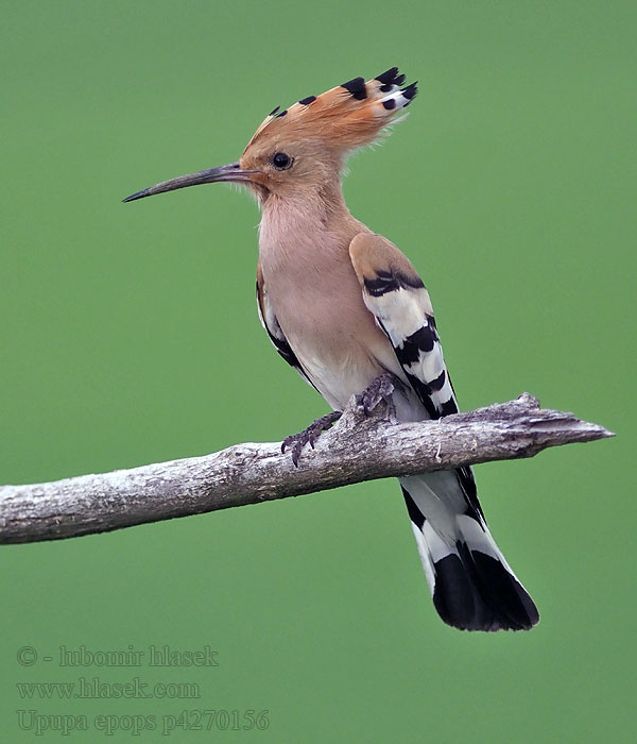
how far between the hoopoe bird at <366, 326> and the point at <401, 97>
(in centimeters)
10.1 cm
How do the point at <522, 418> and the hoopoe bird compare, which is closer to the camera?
the point at <522, 418>
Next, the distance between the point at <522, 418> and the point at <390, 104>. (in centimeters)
17.2 cm
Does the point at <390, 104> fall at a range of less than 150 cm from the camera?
yes
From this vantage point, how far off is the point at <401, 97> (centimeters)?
64.6 cm
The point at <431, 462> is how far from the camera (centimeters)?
56.6 cm
